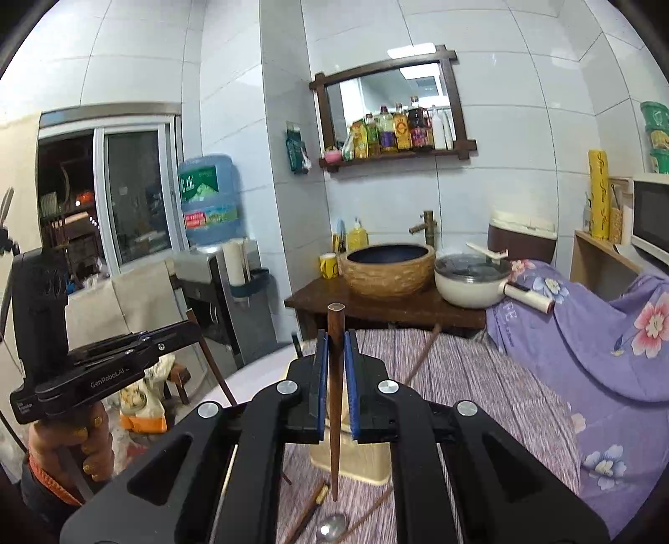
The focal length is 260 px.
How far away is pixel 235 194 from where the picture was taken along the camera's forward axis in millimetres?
1086

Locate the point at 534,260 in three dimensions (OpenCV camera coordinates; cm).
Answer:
(74.4, -3.7, 74.1)

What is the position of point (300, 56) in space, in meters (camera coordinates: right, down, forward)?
(-0.187, -1.183, 1.055)

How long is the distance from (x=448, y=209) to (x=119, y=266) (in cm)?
153.4

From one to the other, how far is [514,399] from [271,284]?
3.500 feet

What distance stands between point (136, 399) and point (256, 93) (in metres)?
1.22

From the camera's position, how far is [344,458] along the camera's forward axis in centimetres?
28.8

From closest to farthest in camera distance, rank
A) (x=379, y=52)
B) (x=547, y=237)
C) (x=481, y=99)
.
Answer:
1. (x=547, y=237)
2. (x=481, y=99)
3. (x=379, y=52)

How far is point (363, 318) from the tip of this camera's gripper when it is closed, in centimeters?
80.2

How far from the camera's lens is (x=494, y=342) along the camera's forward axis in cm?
65.6

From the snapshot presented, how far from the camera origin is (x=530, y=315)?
23.31 inches

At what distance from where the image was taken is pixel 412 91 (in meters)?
0.97

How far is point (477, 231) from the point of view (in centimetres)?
104.3

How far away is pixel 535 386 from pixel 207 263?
1.10 meters

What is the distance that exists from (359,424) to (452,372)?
1.790 feet

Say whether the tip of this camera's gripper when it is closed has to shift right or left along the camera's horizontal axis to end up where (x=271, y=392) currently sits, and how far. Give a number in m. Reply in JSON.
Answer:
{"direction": "left", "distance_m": 0.021}

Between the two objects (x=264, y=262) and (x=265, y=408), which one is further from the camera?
(x=264, y=262)

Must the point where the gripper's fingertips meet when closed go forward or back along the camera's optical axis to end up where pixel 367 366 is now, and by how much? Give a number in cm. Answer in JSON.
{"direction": "back", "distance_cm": 4.0}

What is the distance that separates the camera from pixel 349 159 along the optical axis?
1.14m

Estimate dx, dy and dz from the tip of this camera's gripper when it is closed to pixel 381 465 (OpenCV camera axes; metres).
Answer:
(0.062, 0.223, 0.137)

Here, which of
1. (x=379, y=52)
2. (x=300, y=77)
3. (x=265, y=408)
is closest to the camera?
(x=265, y=408)

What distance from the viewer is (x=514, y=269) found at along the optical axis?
0.72 m

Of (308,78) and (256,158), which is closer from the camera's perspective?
(256,158)

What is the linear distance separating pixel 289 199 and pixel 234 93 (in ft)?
2.04

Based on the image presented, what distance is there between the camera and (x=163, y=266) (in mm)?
1045

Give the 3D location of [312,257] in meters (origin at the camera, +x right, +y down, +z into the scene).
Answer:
(-0.104, -0.064, 1.266)

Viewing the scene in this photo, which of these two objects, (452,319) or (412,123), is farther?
(412,123)
